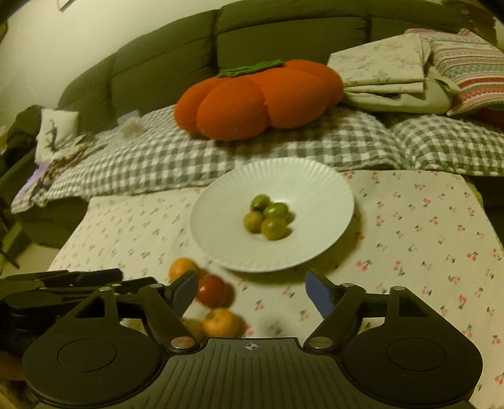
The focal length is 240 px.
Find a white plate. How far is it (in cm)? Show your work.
Pixel: (314, 191)
Edge pixels: (196, 242), (349, 186)
Span in the image = √((349 − 196)² + (242 − 186)²) = 163 px
Actual span ≈ 20.2 cm
Distance from the camera = focal length × actual span ÷ span in the image = 240 × 20.2 ÷ 163 = 29.7 cm
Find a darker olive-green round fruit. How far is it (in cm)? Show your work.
Pixel: (273, 227)
Edge pixels: (260, 228), (287, 228)
Span in the image = 287 − 260 = 27 px
Actual span ≈ 3.2 cm
Distance from the camera = focal length × actual span ÷ span in the image = 240 × 3.2 ÷ 27 = 28.4 cm
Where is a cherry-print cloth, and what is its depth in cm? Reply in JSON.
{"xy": [419, 232], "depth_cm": 24.6}
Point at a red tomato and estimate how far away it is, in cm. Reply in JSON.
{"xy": [212, 293], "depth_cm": 23.3}
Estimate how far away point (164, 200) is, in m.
0.433
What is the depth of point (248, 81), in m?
0.367
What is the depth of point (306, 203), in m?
0.319
